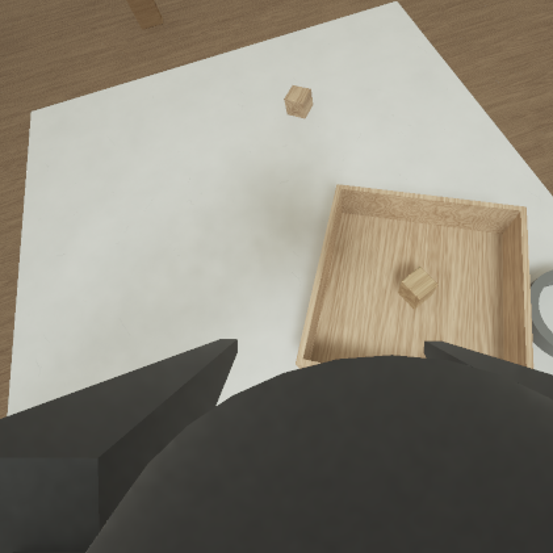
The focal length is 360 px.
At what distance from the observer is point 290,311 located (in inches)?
17.01

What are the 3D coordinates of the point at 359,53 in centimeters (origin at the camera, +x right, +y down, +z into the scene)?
(14.4, -38.7, 57.8)

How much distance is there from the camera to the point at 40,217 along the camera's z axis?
56.3 cm

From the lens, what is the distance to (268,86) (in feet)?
1.92

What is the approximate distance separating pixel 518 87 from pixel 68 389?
1795 mm

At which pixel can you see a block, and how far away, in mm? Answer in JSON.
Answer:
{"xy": [417, 288], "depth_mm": 369}

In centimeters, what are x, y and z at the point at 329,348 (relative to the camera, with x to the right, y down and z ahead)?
(6.0, 7.9, 40.4)

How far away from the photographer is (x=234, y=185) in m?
0.52

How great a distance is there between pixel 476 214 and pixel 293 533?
0.44 m

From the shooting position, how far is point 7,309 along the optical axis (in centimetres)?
140.6

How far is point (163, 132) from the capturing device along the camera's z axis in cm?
58.7

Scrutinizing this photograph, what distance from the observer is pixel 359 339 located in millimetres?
401

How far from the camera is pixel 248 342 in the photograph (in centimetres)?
42.9

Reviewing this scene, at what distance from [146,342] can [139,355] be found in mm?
16

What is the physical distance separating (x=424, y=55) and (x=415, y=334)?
1.544 feet

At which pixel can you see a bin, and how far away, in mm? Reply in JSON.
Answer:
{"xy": [402, 242], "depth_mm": 433}
